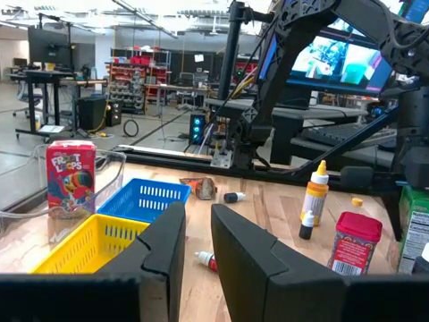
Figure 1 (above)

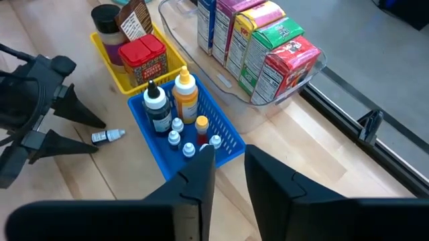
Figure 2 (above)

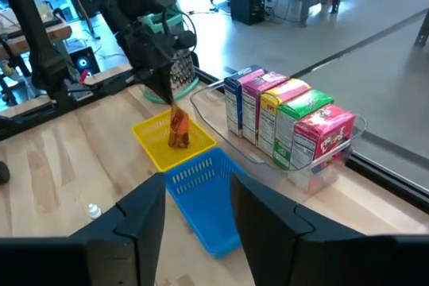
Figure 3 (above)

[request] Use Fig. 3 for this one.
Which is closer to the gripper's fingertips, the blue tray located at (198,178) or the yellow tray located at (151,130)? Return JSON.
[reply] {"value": "blue tray"}
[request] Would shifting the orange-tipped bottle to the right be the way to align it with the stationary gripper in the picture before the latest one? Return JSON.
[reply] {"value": true}
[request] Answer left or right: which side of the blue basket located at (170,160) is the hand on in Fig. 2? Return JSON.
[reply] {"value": "right"}
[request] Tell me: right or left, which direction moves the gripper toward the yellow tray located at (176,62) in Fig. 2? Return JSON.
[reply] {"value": "left"}
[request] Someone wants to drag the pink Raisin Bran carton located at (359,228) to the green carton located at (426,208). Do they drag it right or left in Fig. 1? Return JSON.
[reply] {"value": "right"}
